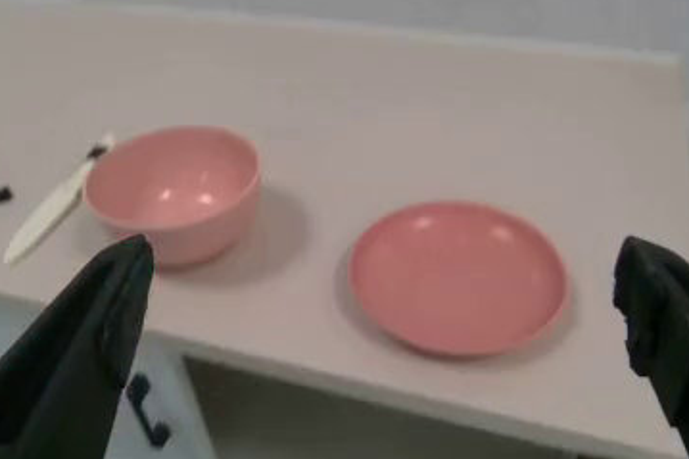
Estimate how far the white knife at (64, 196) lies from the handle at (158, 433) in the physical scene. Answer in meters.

0.248 meters

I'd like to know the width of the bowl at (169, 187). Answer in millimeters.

143 millimeters

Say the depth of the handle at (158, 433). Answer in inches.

24.4 inches

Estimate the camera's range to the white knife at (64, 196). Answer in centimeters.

60.2 centimeters

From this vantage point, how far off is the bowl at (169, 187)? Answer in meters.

0.573 meters

